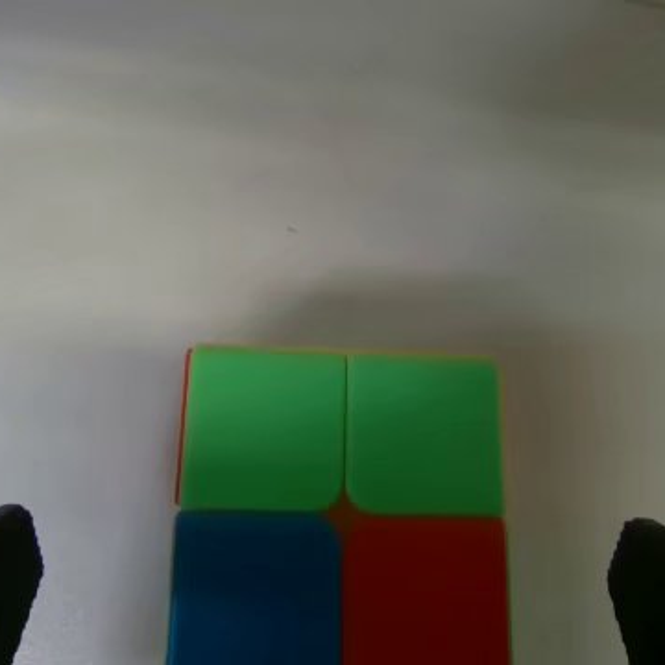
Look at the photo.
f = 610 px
Question: whats the distance gripper tips -> the coloured cube at (333, 444)
Answer: Approx. 0.017 meters.

